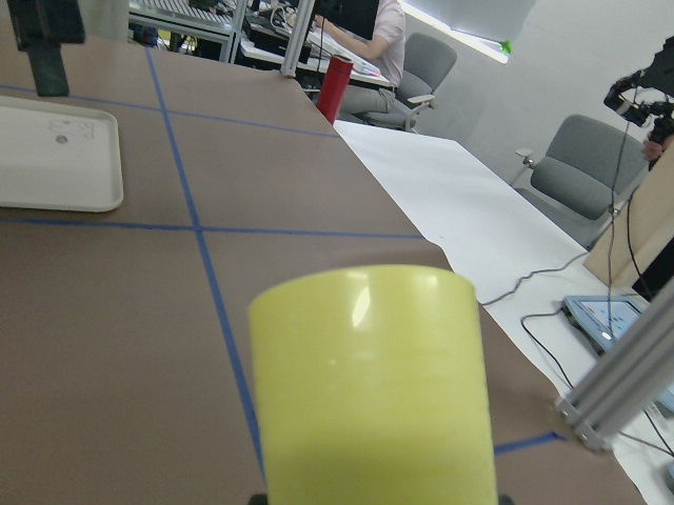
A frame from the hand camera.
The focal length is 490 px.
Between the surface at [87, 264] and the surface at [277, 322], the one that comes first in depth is the surface at [277, 322].
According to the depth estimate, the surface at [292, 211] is 79.6 centimeters from the camera.
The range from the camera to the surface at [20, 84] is 85.8 centimeters.
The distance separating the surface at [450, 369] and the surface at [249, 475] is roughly 34.5 centimeters.
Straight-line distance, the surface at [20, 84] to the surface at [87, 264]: 51.6 centimeters.
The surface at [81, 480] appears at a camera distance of 36.8 centimeters.
